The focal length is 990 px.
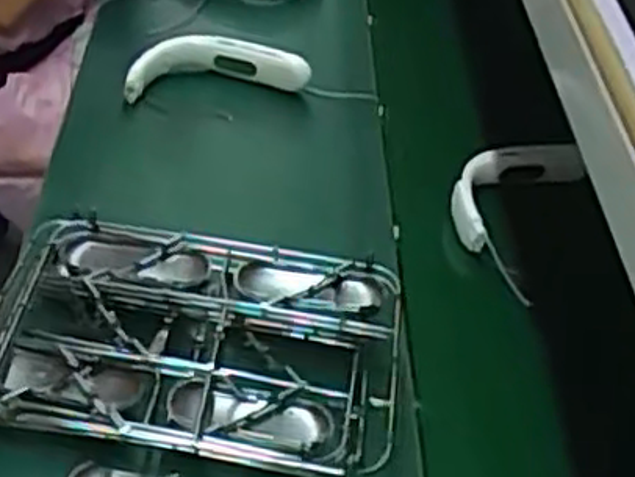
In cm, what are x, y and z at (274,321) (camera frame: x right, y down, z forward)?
(-3.9, 7.5, 90.1)

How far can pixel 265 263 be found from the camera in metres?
0.928

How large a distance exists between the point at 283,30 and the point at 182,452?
2.739ft

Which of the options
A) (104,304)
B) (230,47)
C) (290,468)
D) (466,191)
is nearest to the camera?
(290,468)

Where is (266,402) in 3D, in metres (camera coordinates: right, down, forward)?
(-0.044, 0.141, 0.849)

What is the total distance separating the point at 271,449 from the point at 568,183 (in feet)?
1.912

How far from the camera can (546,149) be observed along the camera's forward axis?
1200 mm

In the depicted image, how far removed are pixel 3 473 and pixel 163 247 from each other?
0.246m

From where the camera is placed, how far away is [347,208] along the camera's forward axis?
119.7cm

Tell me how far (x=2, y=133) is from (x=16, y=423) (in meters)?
0.731

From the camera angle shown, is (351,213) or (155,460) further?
(351,213)

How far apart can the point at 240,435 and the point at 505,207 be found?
0.548 meters

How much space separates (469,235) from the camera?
1.099 meters

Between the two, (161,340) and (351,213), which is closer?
(161,340)

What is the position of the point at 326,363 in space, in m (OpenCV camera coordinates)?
(0.008, 0.117, 0.925)

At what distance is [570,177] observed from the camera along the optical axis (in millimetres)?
1214

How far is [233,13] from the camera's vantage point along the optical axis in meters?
1.501

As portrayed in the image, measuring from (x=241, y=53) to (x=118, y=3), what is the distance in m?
0.243

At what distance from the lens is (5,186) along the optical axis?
4.755 feet

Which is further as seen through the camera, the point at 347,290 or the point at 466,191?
the point at 466,191

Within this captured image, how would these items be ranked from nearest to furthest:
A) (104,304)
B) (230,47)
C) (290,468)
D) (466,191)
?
1. (290,468)
2. (104,304)
3. (466,191)
4. (230,47)

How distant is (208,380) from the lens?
0.828 m

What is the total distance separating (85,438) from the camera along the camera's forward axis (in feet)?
2.658
